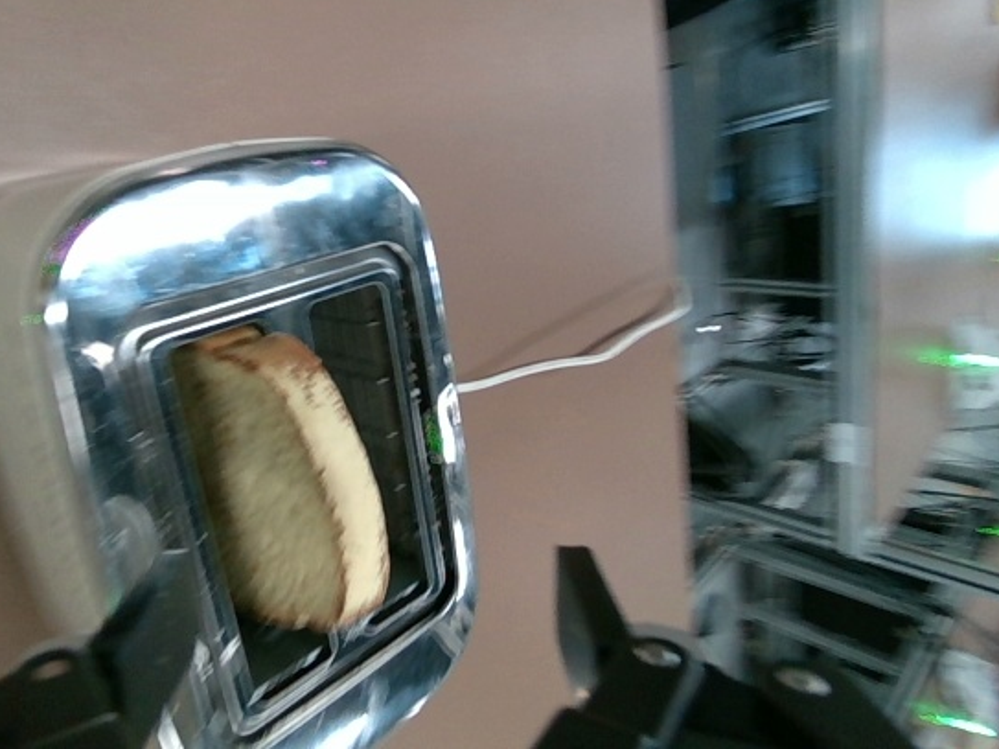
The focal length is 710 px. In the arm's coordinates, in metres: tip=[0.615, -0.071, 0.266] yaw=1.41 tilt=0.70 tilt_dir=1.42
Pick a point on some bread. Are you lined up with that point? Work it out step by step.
Bread: at (295, 505)
Where the gripper would land if it went straight down: (203, 468)
Gap right in the picture ~ 0.015 m
Gap up in the picture ~ -0.008 m
Picture right, in the arm's axes = (cos(yaw), sin(yaw)) = (cos(1.41), sin(1.41)) = (0.160, 0.987)
Picture up, in the arm's axes = (-sin(yaw), cos(yaw)) = (-0.987, 0.160)
Move = gap right * picture right + gap up * picture up = 0.015 * (0.160, 0.987) + (-0.008) * (-0.987, 0.160) = (0.010, 0.014) m
Target = tip + move = (0.615, -0.071) + (0.010, 0.014) = (0.625, -0.057) m
Distance to move = sqrt(0.010**2 + 0.014**2) = 0.017 m
Lined up (within 0.02 m)? 0.017 < 0.02, so yes
